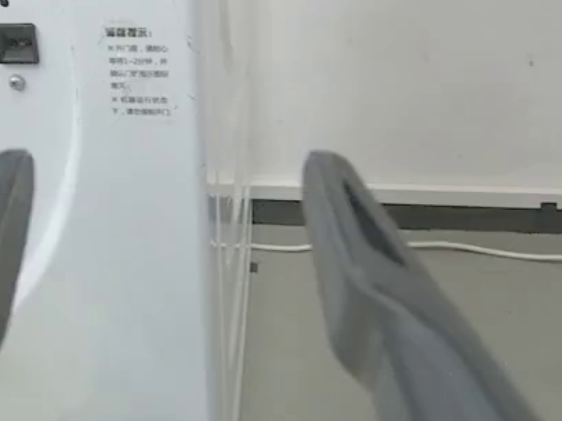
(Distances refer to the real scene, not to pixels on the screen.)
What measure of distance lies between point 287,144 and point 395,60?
180 millimetres

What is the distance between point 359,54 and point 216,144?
1.753 feet

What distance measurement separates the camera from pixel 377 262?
0.308 feet

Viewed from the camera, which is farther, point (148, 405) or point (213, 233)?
point (148, 405)

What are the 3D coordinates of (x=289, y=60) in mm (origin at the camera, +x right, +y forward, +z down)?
(10, 877, -197)

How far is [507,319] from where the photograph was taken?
0.880 meters

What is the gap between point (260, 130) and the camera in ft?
3.059

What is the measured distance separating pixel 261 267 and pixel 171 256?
0.573 m

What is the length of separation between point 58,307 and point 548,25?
70.1cm

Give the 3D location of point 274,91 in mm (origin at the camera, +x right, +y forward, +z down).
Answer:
(-10, 902, -160)

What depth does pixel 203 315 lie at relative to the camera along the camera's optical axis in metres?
0.400

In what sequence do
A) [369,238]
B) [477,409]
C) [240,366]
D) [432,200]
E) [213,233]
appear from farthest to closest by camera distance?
[432,200] > [240,366] > [213,233] > [369,238] > [477,409]

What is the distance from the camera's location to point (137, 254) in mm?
376

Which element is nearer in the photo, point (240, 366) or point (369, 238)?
point (369, 238)

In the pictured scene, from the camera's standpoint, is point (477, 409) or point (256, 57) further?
point (256, 57)

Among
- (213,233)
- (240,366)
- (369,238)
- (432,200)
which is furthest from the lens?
(432,200)

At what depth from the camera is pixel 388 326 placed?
0.086 meters

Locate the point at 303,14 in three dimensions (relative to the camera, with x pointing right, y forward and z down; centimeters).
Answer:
(2.8, 84.3, -24.7)

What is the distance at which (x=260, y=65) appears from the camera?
2.886 feet

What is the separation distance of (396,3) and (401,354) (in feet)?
2.659

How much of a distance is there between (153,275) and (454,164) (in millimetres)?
658

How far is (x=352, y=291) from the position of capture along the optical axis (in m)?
0.091

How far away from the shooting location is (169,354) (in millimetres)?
416
